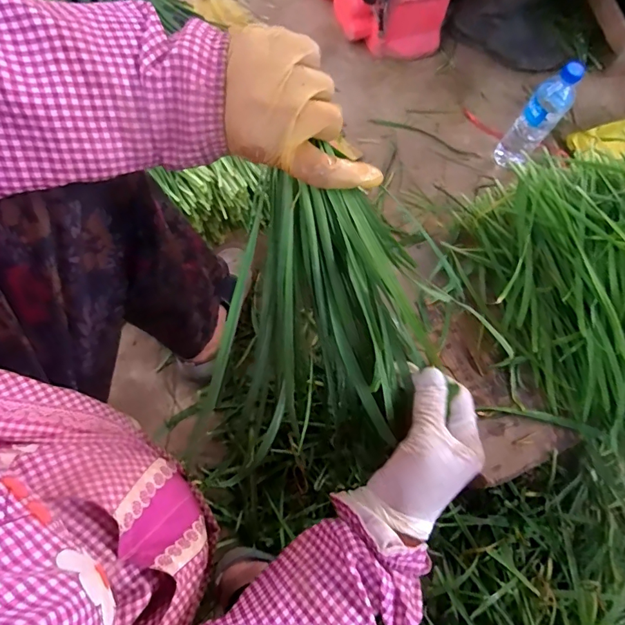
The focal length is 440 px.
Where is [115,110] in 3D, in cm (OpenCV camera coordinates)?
(-12.5, -12.8, 27.6)

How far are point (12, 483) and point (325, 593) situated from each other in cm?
20.0

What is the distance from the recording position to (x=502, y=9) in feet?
2.860

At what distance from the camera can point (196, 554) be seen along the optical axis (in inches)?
12.70

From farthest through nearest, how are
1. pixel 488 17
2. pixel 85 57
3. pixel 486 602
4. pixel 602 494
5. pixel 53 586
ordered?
1. pixel 488 17
2. pixel 602 494
3. pixel 486 602
4. pixel 85 57
5. pixel 53 586

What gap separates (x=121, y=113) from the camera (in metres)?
0.278

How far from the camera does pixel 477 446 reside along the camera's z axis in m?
0.309

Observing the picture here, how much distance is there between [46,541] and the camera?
0.215 meters

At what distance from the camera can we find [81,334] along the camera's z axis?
359 mm

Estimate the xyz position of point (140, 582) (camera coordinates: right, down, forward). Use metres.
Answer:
(-0.117, 0.183, 0.296)

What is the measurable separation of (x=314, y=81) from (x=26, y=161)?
0.186 meters

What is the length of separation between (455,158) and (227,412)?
63.8 centimetres

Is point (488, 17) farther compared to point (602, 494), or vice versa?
point (488, 17)

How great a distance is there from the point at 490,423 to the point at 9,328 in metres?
0.471

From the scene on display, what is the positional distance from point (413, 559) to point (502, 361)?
0.952 feet

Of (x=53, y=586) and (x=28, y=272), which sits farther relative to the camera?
(x=28, y=272)

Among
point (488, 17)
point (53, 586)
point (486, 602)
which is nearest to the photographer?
point (53, 586)

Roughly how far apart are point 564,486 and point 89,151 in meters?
0.733

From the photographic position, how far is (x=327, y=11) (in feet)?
3.362

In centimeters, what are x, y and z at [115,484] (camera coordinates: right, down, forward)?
(-13.8, 12.1, 30.6)

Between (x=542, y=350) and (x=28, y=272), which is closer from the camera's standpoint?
(x=28, y=272)

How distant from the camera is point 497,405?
1.641 feet

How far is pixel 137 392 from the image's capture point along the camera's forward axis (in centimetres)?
68.9
